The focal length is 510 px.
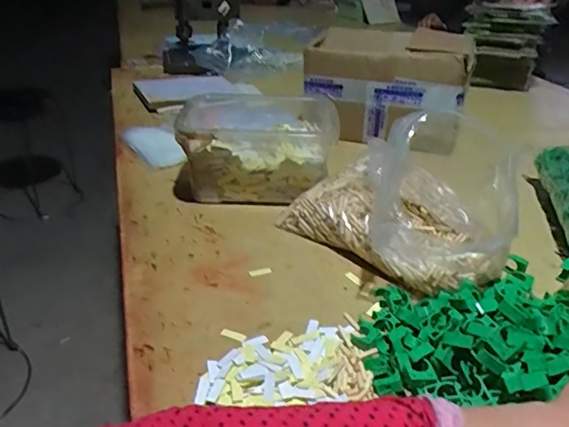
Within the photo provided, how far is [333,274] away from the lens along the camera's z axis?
0.633 m

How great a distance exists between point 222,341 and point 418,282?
0.231m

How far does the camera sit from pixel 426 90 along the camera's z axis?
0.903 metres

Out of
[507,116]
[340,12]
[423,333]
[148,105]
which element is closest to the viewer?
[423,333]

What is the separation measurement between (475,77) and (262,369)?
109.8cm

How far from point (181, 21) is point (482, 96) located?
81.3cm

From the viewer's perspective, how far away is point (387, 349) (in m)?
0.509

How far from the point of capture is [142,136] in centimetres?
94.0

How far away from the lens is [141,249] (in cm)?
66.5

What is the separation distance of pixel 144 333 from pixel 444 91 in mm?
660

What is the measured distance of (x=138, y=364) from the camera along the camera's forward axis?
19.55 inches

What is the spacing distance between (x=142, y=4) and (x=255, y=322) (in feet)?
5.087

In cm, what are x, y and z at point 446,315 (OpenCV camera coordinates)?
(16.5, 10.3, 52.0)

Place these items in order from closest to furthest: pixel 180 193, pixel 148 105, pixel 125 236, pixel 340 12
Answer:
1. pixel 125 236
2. pixel 180 193
3. pixel 148 105
4. pixel 340 12

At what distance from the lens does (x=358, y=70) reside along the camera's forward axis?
91.7 cm

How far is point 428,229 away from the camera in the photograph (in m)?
0.642

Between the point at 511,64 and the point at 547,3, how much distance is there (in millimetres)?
238

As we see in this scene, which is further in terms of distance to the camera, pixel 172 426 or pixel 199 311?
pixel 199 311

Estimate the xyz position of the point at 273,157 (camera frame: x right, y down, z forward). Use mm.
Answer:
(-17, -85, 780)

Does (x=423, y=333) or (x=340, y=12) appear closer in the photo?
(x=423, y=333)

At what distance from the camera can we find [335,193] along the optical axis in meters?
0.679

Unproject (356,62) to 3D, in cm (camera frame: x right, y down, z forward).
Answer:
(12.7, -26.8, 90.7)
